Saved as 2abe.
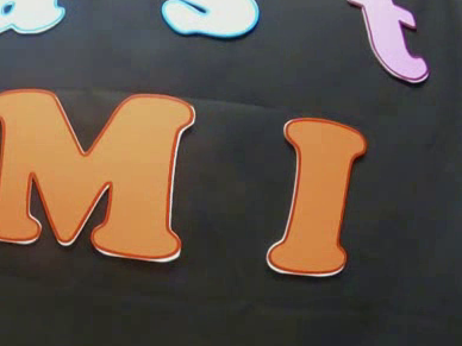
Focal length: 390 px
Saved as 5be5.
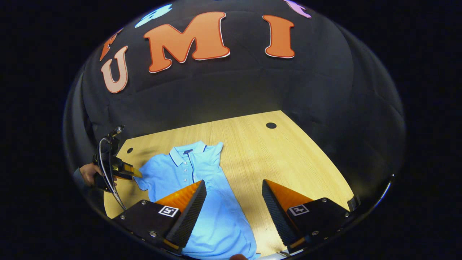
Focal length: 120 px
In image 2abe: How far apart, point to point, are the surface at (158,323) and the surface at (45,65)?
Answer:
21.7 in
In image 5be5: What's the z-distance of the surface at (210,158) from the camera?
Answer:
15.1 in
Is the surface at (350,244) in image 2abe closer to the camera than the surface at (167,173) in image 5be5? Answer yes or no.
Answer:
No
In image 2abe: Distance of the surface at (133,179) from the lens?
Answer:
23.5 in
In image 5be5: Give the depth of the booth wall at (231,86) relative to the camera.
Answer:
18.7 in
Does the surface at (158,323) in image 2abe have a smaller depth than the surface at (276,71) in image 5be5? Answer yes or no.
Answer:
No
